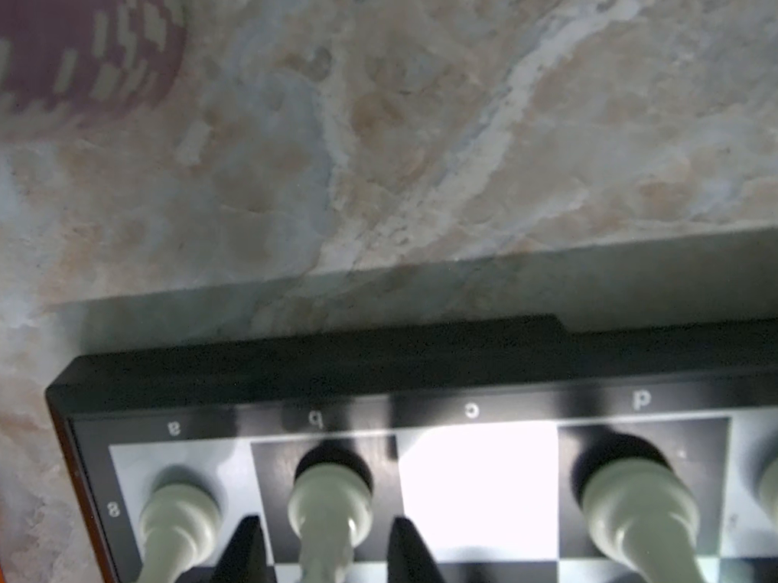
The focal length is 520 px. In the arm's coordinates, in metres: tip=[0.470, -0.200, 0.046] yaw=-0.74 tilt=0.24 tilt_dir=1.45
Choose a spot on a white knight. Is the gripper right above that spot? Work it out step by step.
White knight: at (327, 512)
Going straight down, the gripper lands at: (319, 545)
Gap right in the image ≈ 0.001 m
Gap up in the image ≈ -0.002 m
Image right, in the arm's axes = (cos(yaw), sin(yaw)) = (cos(-0.74), sin(-0.74)) = (0.738, -0.674)
Image up, in the arm's axes = (-sin(yaw), cos(yaw)) = (0.674, 0.738)
Move = gap right × image right + gap up × image up = 0.001 × (0.738, -0.674) + (-0.002) × (0.674, 0.738) = (-0.001, -0.002) m
Goal = tip + move = (0.470, -0.200) + (-0.001, -0.002) = (0.469, -0.202) m
Length of the move = √((-0.001)² + (-0.002)²) = 0.002 m
Lined up (within 0.02 m)? 0.002 < 0.02, so yes
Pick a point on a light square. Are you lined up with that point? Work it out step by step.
Light square: at (474, 490)
Going straight down, the gripper lands at: (319, 545)
Gap right in the image ≈ 0.030 m
Gap up in the image ≈ -0.001 m
Image right, in the arm's axes = (cos(yaw), sin(yaw)) = (cos(-0.74), sin(-0.74)) = (0.738, -0.674)
Image up, in the arm's axes = (-sin(yaw), cos(yaw)) = (0.674, 0.738)
Move = gap right × image right + gap up × image up = 0.030 × (0.738, -0.674) + (-0.001) × (0.674, 0.738) = (0.021, -0.021) m
Goal = tip + move = (0.470, -0.200) + (0.021, -0.021) = (0.491, -0.221) m
Length of the move = √(0.021² + (-0.021)²) = 0.030 m
Lined up (within 0.02 m)? 0.030 ≥ 0.02, so no
